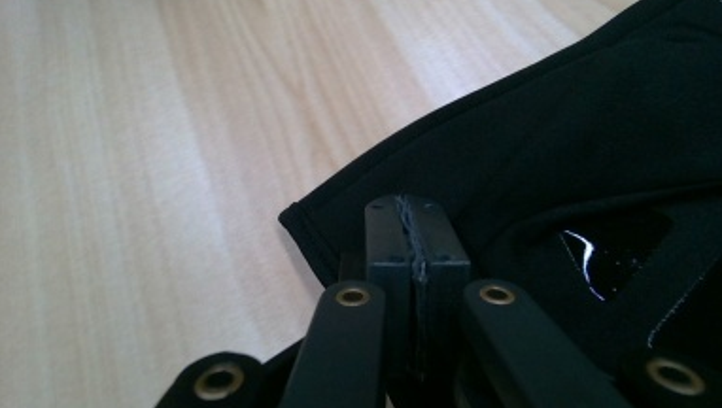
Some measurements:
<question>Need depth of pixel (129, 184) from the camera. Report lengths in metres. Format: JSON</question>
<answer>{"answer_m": 0.136}</answer>
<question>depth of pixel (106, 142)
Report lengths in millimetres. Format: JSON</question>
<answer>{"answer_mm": 144}</answer>
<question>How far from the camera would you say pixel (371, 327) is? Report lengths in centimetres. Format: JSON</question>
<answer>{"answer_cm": 6.0}</answer>
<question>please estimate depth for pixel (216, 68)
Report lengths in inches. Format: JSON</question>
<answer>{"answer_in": 5.9}</answer>
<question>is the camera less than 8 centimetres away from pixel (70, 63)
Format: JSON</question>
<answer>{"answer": false}</answer>
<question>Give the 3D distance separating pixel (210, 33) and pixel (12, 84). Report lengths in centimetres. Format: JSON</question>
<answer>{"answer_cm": 8.2}</answer>
